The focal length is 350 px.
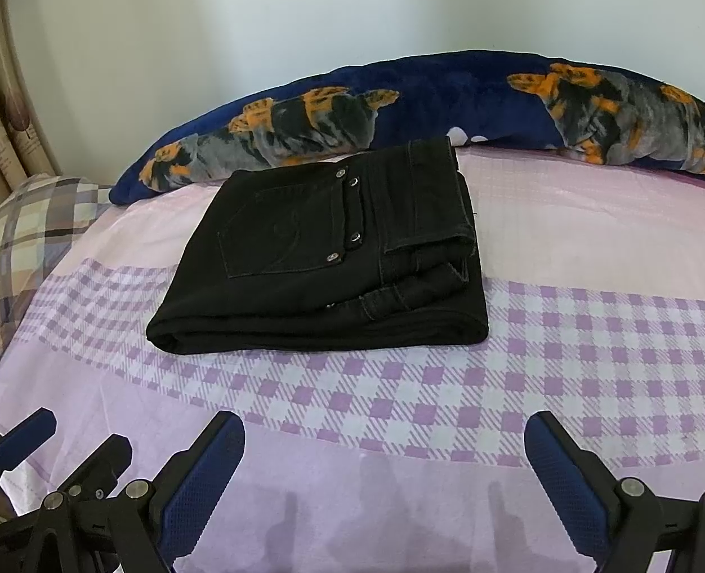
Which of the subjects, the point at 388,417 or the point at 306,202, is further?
the point at 306,202

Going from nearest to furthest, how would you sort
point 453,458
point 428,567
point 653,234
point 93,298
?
point 428,567 < point 453,458 < point 653,234 < point 93,298

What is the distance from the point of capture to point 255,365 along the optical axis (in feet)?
0.779

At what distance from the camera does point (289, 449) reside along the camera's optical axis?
0.187 meters

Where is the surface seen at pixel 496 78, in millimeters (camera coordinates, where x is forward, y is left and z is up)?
(333, -161, 251)

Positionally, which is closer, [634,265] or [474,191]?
[634,265]

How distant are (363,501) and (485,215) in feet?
0.864

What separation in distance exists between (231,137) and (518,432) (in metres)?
0.485

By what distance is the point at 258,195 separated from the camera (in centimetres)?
33.1

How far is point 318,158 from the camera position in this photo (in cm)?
45.3

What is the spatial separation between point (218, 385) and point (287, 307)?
78mm

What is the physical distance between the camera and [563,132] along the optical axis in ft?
1.116

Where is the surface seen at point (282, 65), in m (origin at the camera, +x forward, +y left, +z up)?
(0.493, 0.125, 0.373)

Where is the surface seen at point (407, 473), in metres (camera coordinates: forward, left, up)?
(0.164, -0.028, -0.099)

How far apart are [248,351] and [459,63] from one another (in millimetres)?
395

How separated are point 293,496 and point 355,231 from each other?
0.630 ft

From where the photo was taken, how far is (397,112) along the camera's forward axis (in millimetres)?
380

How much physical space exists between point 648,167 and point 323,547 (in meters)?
0.548

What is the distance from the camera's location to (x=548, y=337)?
203 millimetres

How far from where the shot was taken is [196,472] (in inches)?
3.01

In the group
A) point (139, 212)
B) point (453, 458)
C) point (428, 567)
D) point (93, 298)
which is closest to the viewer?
point (428, 567)

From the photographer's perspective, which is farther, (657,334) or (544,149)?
(544,149)

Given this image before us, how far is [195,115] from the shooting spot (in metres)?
0.585
